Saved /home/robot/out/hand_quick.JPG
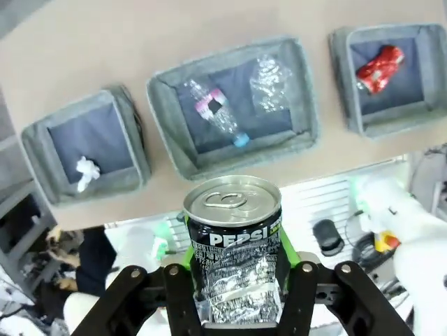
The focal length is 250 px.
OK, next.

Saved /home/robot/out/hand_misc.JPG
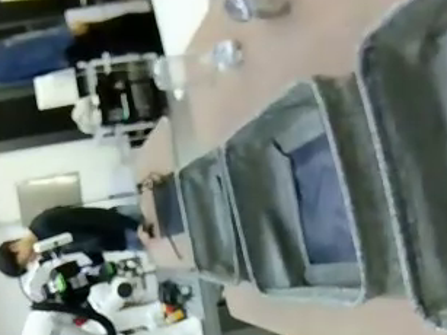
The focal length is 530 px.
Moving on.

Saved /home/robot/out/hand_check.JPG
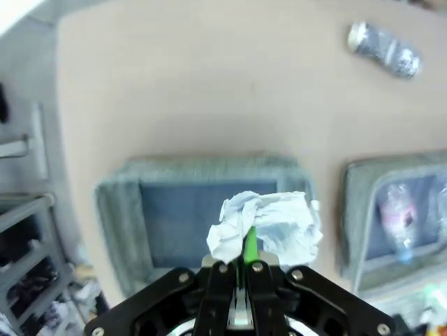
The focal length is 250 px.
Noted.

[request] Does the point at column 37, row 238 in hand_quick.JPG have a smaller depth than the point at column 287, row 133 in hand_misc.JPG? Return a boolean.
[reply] False
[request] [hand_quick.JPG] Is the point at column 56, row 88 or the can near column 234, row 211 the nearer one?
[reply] The can near column 234, row 211.
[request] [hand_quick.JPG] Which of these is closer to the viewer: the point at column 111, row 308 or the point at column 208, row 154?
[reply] The point at column 111, row 308.
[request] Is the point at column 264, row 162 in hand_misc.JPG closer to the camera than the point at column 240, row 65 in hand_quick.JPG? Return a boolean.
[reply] False
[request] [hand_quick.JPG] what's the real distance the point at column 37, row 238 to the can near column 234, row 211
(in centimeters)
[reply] About 197.2 cm.
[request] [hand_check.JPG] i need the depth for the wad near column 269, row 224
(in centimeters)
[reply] About 13.9 cm.
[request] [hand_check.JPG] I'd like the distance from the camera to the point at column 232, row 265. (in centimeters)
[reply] About 11.2 cm.
